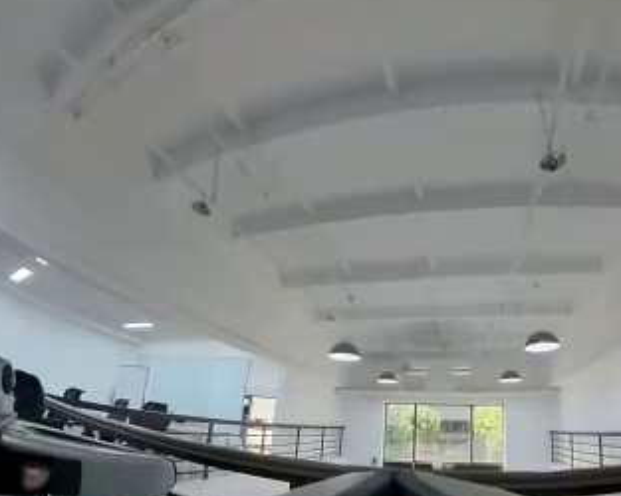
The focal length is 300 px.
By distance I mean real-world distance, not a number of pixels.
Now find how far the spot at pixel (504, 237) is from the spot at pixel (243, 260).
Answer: 403 centimeters
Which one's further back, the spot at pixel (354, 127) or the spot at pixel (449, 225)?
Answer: the spot at pixel (449, 225)
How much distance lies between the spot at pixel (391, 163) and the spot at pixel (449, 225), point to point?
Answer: 120 centimeters
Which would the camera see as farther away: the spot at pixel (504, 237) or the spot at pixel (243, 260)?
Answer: the spot at pixel (243, 260)
